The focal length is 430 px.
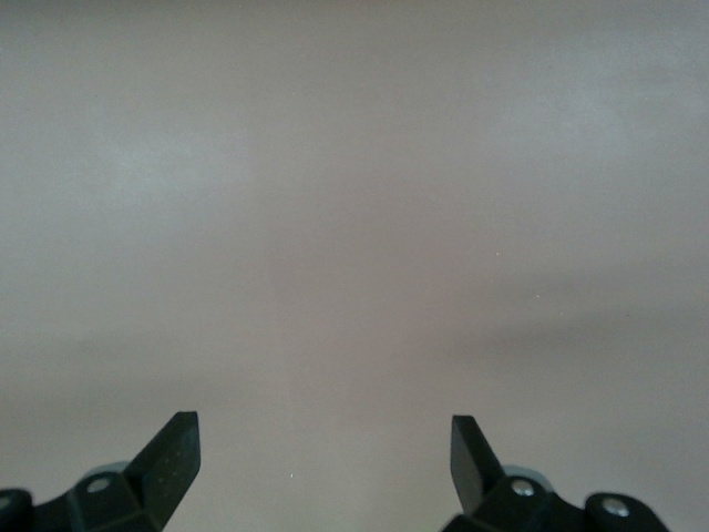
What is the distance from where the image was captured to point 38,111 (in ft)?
1.779

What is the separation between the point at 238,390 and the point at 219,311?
0.114m

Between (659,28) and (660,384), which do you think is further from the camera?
(660,384)

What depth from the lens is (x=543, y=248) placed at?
0.562m

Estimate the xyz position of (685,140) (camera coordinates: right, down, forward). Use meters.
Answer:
(0.416, -0.162, 0.539)

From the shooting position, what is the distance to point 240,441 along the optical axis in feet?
1.988

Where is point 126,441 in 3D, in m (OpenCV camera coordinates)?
(-0.330, 0.249, 0.607)

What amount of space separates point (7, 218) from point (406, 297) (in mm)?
540

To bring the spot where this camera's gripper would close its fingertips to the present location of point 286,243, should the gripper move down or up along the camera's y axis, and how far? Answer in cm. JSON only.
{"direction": "up", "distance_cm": 9.2}

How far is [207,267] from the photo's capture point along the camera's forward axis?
570 mm

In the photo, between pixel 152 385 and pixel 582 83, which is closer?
pixel 582 83

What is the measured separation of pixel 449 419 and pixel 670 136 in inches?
18.44

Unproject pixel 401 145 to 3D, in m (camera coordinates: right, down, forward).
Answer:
(0.056, -0.155, 0.545)

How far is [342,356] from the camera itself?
1.923ft

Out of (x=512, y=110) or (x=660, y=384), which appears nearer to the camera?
(x=512, y=110)

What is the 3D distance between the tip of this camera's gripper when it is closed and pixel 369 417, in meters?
0.461

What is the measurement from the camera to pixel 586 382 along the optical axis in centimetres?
58.8

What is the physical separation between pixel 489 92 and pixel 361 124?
0.164m

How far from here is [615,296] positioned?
56.9 centimetres

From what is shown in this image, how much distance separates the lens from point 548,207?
1.818 feet

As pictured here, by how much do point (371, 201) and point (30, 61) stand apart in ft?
1.515

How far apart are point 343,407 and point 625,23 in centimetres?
60.8

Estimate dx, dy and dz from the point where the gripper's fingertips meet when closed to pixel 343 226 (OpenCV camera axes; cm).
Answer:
(-0.7, -11.3, 39.6)

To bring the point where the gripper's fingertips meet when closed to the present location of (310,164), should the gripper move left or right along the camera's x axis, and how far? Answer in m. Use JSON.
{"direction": "left", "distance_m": 0.049}

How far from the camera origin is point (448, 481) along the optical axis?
2.012 feet
